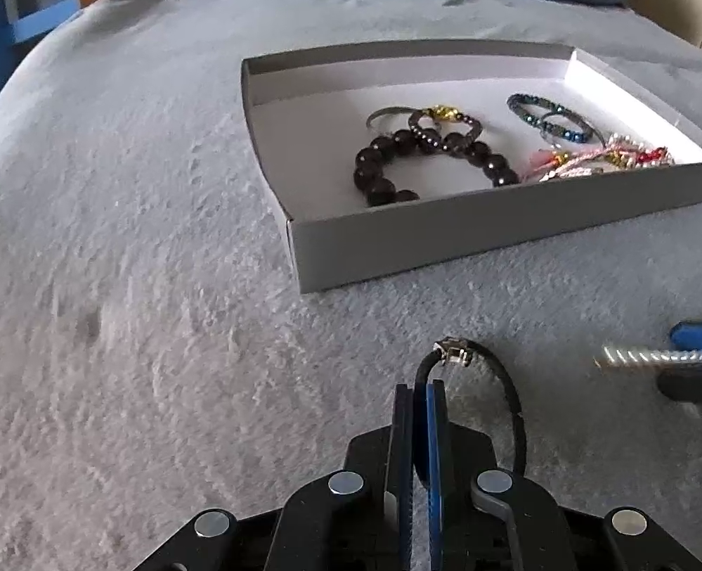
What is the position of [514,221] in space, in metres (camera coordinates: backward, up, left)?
(-0.168, 0.027, -0.067)

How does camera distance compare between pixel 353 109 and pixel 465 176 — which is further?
pixel 353 109

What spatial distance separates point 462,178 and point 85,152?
0.246 m

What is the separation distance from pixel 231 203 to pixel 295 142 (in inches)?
2.39

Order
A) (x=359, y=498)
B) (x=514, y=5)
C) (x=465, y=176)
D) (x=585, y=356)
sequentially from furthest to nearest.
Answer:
(x=514, y=5) → (x=465, y=176) → (x=585, y=356) → (x=359, y=498)

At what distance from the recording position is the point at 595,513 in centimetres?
10.3

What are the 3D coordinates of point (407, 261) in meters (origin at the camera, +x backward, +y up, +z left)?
(-0.168, 0.009, -0.022)

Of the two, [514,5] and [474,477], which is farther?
[514,5]

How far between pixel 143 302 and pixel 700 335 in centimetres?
23.2

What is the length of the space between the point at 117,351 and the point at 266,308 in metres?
0.063

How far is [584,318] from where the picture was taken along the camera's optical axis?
15.4cm

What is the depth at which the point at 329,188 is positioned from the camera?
0.689 ft

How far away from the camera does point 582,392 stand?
13.3 centimetres

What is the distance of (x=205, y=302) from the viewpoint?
16.5 centimetres

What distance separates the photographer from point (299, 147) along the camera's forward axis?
9.36 inches

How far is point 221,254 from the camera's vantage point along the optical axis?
18.2 centimetres

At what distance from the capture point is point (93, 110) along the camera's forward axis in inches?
11.56

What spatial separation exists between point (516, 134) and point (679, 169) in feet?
0.354

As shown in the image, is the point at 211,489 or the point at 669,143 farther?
the point at 669,143

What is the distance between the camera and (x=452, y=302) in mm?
162

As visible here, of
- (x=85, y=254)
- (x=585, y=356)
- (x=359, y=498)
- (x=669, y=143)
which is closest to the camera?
(x=359, y=498)

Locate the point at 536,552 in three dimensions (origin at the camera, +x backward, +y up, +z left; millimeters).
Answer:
(-54, -43, -28)

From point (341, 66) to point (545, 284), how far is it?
0.211 meters
